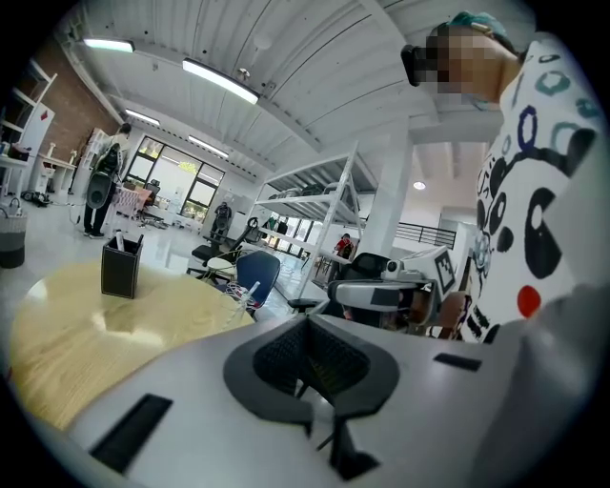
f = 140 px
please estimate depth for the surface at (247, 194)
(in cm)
500.7 centimetres.
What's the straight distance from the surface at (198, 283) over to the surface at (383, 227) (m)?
1.344 metres.
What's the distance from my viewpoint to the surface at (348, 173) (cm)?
107.4 centimetres.
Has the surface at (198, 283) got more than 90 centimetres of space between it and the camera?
No.
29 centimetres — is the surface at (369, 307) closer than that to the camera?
Yes.
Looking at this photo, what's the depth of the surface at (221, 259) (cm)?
157.5 centimetres.
